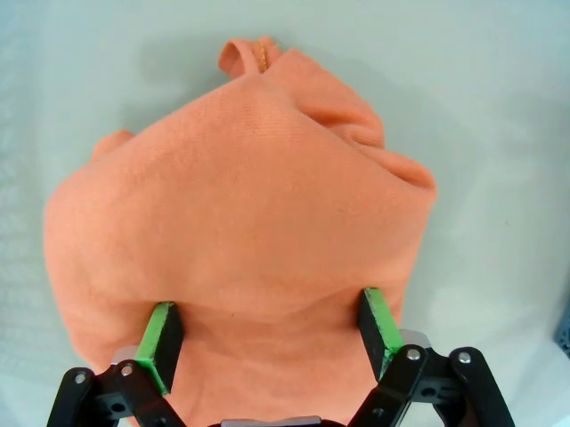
### distance from camera to the surface at (490, 123), in cm?
16.4

### distance from camera to the surface at (242, 195), in cm?
10.5

### distance from camera to the surface at (186, 214), in cm?
10.5

### distance from camera to the surface at (476, 106), in cm?
16.0

### distance from camera to the surface at (468, 344), in cm?
22.1

### distance from camera to the surface at (223, 304), in cm?
12.3

### Please report the distance between the lens and the surface at (126, 25). Measure in cm.
13.0

### What's the spatial distance between the surface at (242, 195) and the surface at (223, 304), in cm?
4.6

